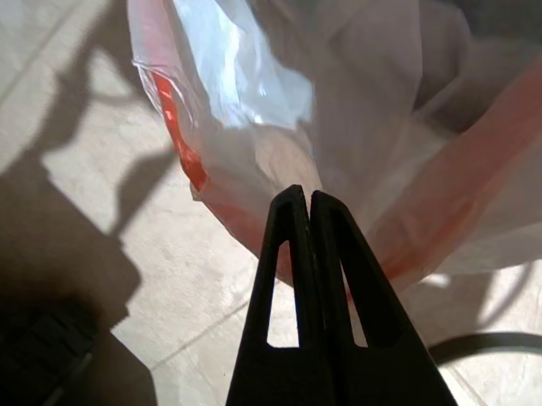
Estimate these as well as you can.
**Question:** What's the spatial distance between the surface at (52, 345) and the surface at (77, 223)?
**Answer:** 4.8 inches

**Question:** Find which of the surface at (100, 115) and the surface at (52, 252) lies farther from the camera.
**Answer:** the surface at (52, 252)

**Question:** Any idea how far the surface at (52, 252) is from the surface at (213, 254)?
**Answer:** 7.1 inches

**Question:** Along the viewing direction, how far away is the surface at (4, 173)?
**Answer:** 18.7 inches

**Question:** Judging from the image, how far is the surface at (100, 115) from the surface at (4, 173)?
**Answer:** 5.2 inches

